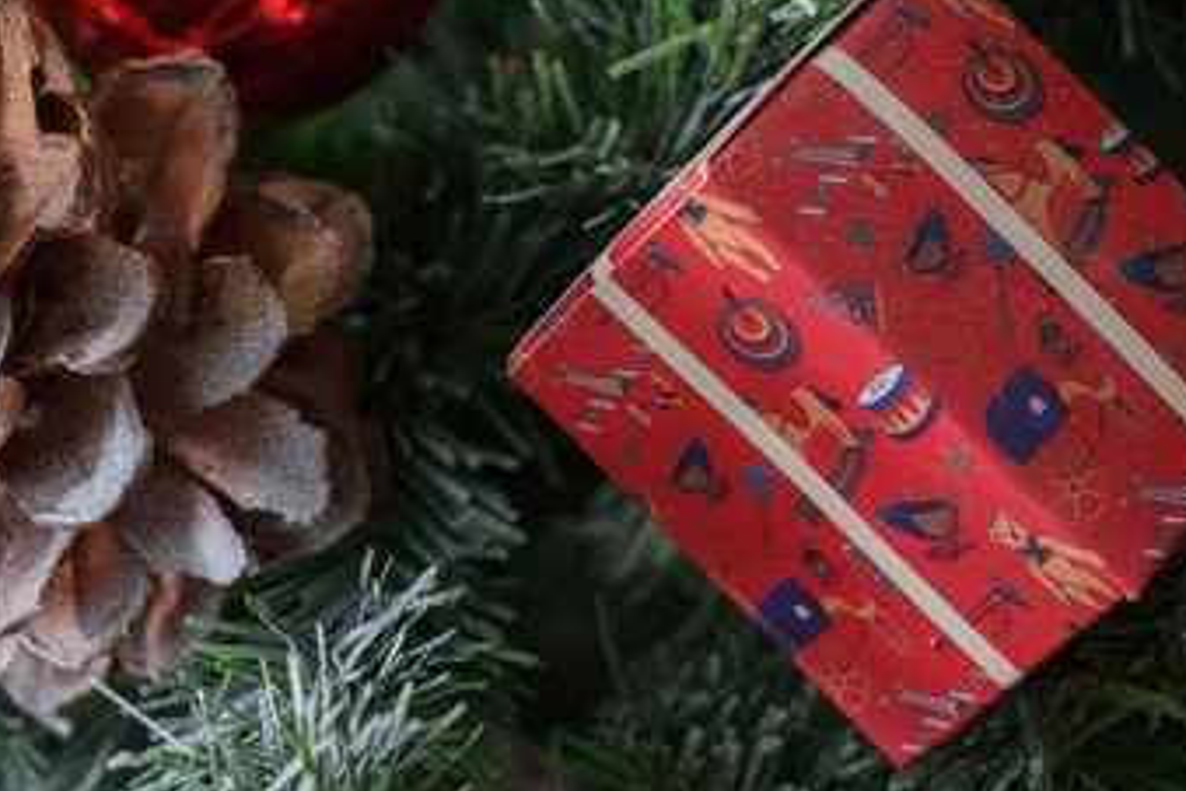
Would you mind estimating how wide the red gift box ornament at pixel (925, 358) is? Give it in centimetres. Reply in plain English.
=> The real width of the red gift box ornament at pixel (925, 358) is roughly 6.8 cm.
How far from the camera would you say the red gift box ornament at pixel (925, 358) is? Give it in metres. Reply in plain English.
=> The estimated depth of the red gift box ornament at pixel (925, 358) from the camera is 0.326 m.
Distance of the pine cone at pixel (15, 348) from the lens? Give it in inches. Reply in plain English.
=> The pine cone at pixel (15, 348) has a depth from the camera of 13.4 in.
